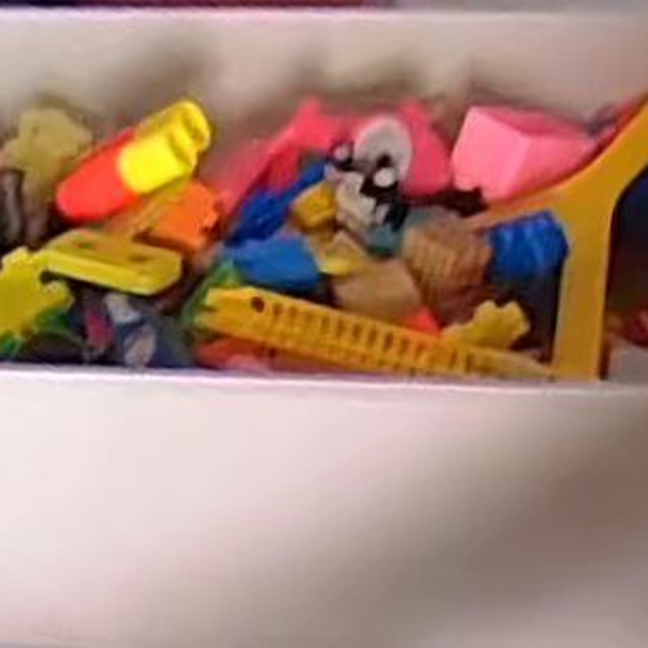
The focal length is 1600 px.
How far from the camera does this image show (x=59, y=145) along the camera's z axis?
0.829 m

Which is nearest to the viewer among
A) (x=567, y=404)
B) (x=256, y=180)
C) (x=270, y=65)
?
(x=567, y=404)

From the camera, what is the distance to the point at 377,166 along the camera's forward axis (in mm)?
764

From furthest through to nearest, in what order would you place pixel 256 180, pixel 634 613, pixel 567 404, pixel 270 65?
pixel 270 65
pixel 256 180
pixel 634 613
pixel 567 404

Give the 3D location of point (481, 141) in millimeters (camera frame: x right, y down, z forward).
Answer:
(74, -85, 756)

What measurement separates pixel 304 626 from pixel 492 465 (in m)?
0.141

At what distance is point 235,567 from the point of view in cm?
68.5

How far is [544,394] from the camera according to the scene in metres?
0.584

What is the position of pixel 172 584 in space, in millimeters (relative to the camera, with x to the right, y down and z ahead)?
(-67, 114, 699)

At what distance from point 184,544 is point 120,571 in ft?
0.129

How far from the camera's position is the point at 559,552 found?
645mm

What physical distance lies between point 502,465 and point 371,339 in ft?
0.286

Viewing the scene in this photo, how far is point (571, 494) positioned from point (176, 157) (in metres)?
0.240

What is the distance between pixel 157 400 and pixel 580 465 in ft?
0.537

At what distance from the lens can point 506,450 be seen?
23.90 inches

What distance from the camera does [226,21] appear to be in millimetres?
823

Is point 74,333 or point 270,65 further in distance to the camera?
point 270,65

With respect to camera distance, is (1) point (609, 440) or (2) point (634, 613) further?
(2) point (634, 613)

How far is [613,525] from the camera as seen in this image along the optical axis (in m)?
0.631

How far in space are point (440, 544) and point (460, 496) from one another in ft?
0.106

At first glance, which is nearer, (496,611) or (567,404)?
(567,404)

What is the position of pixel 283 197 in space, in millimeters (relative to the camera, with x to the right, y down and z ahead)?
(-19, -59, 757)

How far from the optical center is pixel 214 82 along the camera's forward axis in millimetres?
842
